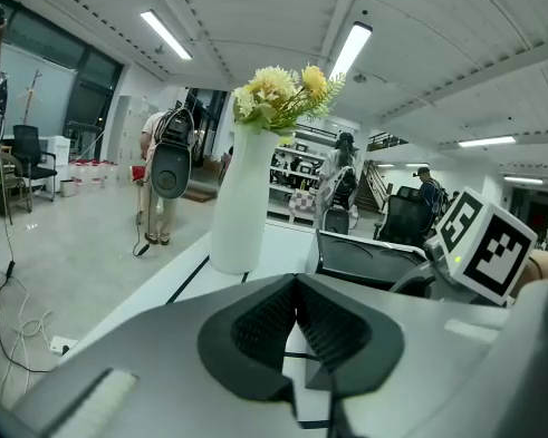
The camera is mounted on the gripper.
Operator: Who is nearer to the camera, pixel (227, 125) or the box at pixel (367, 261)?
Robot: box at pixel (367, 261)
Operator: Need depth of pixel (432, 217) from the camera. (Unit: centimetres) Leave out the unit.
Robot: 156.4
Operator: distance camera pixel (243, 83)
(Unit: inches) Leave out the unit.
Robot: 127.2
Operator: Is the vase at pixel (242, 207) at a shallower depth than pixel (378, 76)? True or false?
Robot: True.
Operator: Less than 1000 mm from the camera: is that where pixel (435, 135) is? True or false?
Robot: False.
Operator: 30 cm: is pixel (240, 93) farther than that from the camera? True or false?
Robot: False.
